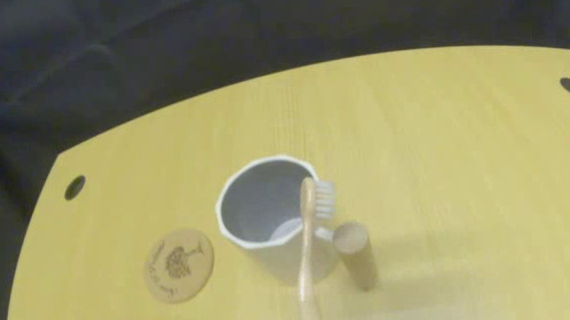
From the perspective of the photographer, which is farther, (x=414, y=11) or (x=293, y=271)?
(x=414, y=11)

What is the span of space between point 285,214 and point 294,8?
428 millimetres

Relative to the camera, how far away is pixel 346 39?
0.561m

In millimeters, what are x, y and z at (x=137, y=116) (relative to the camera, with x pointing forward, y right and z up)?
(697, -344, 133)

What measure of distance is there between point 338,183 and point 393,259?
116mm

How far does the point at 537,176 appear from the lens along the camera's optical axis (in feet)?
0.900

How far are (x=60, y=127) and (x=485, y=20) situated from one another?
994mm

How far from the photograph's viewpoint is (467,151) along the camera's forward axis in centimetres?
32.7

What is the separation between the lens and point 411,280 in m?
0.245

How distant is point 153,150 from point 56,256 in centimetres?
26.6

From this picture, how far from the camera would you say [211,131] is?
49.2cm

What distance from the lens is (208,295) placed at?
0.295 metres

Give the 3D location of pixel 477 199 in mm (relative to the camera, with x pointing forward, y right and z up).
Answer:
(280, 194, -37)

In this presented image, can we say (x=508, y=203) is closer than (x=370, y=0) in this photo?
Yes

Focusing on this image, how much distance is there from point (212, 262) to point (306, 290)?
0.677 feet

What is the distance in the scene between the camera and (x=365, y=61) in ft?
1.702

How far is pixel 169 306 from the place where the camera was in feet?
0.979

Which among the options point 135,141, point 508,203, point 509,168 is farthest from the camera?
point 135,141

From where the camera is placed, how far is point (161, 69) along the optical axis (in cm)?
61.0

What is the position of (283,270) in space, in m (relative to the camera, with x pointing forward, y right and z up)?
(0.243, -0.002, -0.100)

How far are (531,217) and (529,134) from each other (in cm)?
14.0

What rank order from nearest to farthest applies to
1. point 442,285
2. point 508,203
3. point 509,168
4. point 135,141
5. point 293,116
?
point 442,285 → point 508,203 → point 509,168 → point 293,116 → point 135,141

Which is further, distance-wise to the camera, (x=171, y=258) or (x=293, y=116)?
(x=293, y=116)
